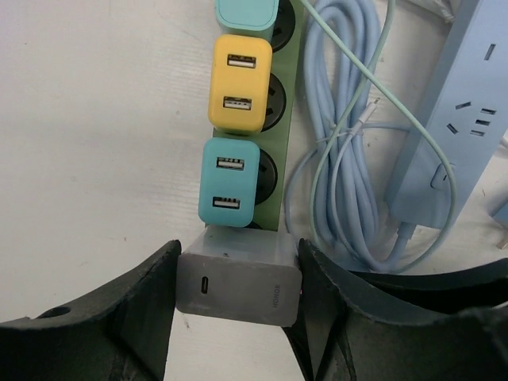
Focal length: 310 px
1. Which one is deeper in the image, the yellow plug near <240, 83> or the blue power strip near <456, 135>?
It would be the blue power strip.
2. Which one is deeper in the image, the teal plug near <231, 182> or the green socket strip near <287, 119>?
It would be the green socket strip.
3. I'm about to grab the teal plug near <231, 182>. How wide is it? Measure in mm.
I'd put it at 26 millimeters.
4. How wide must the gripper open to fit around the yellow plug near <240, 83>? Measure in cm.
About 2.7 centimeters, judging by the image.
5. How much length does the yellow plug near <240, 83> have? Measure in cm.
Best guess, 4.3 centimeters.
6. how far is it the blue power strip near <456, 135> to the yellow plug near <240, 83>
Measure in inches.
Looks like 5.1 inches.
